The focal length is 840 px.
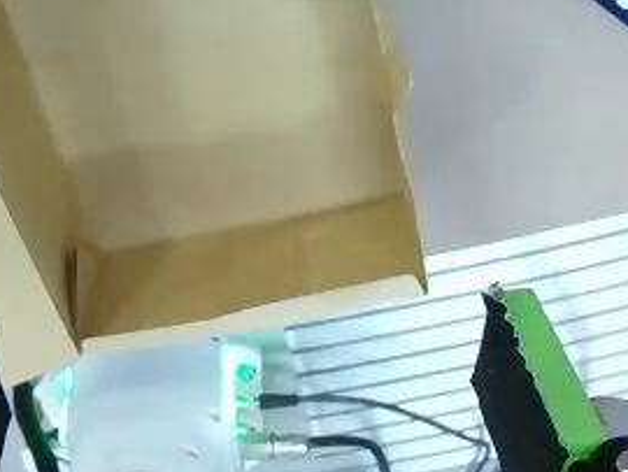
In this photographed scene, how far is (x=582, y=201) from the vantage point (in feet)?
1.64

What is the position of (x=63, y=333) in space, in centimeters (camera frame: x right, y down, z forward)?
(-12.6, 5.2, 41.7)

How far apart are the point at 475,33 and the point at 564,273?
1.151 ft

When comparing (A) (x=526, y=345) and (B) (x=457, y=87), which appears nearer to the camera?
(A) (x=526, y=345)

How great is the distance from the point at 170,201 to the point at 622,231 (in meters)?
0.41

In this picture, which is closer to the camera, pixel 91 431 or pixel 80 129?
pixel 80 129

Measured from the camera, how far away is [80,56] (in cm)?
42.0

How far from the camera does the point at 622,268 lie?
2.385 ft

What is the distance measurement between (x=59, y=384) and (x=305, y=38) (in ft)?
1.44

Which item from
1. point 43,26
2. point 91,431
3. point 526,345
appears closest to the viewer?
point 526,345

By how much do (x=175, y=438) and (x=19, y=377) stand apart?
8.26 inches

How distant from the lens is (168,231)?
1.606 ft

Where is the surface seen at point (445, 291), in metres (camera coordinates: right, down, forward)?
(0.113, 0.049, 0.721)

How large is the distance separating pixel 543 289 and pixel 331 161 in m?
0.34

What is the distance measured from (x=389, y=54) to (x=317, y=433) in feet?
1.72

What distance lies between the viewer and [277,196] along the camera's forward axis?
0.48 meters

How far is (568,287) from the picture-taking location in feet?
2.41

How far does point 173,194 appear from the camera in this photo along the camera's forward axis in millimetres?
475

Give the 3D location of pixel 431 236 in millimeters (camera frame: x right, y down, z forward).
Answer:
(71, 1, 506)

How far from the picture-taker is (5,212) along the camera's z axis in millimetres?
371

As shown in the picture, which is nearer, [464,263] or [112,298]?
[112,298]

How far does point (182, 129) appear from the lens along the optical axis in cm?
45.0

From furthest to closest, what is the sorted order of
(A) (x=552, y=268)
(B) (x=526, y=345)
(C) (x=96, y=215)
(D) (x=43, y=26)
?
(A) (x=552, y=268) > (C) (x=96, y=215) > (D) (x=43, y=26) > (B) (x=526, y=345)
